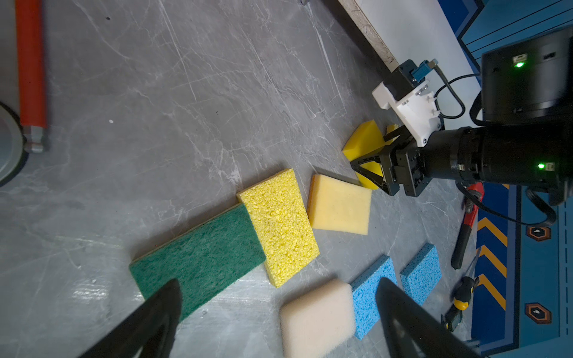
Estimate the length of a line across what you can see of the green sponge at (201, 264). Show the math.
Physical size ≈ 6.7 cm
Edges: (184, 233), (217, 293)
Apparent size = √((217 - 184)² + (293 - 233)²) = 68 px
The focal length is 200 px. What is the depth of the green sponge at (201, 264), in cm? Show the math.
Depth = focal length × physical size / apparent size = 200 × 6.7 / 68 = 19.7 cm
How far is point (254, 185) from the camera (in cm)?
23.9
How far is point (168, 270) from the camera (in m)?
0.184
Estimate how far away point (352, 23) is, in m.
0.349
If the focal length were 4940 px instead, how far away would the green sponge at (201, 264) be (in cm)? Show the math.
Depth = focal length × physical size / apparent size = 4940 × 6.7 / 68 = 486.7 cm
